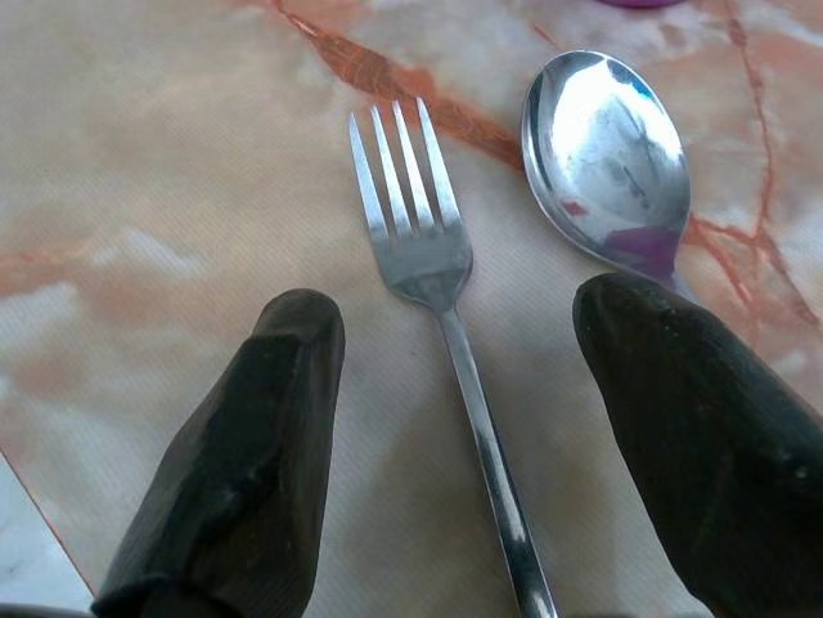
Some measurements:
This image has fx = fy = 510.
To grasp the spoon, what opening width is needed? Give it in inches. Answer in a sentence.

It's about 1.6 in across.

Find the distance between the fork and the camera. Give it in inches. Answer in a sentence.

That's 4.9 in.

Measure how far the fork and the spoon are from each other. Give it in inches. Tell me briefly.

About 2.0 in apart.

